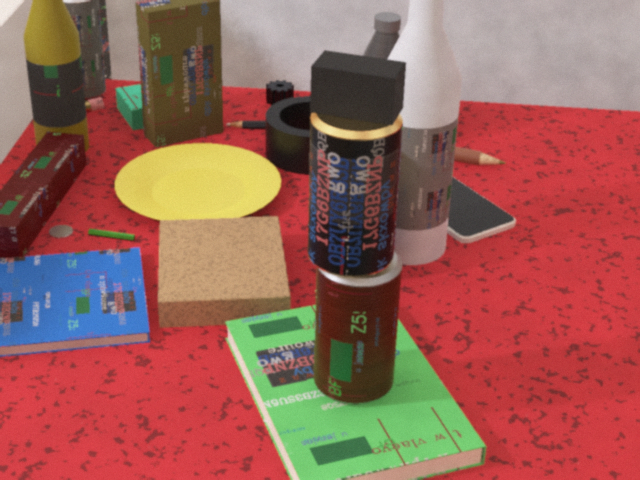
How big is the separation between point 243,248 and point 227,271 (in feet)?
0.139

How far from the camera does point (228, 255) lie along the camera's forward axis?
3.535 ft

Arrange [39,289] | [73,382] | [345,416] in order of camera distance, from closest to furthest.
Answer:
[345,416], [73,382], [39,289]

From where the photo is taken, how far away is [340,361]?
887 mm

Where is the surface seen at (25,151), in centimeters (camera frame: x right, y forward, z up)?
(-34.0, 131.0, 10.2)

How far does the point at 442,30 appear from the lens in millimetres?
1027

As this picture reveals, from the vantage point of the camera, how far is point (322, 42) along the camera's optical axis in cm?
172.3

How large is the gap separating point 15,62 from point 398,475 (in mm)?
2075

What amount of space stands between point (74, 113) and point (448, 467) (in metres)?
0.634

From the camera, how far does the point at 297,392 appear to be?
924mm

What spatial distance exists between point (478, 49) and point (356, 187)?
96.1 cm

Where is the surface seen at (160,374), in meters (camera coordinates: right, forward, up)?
(-0.136, 0.970, -0.115)

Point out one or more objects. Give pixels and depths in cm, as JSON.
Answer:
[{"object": "plate", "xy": [197, 182], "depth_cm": 124.9}]

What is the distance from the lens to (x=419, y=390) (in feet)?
3.050

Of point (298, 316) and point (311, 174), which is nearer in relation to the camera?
point (311, 174)

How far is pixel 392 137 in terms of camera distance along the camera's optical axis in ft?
2.604

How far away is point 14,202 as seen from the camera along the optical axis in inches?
44.61

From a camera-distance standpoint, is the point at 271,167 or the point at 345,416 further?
the point at 271,167
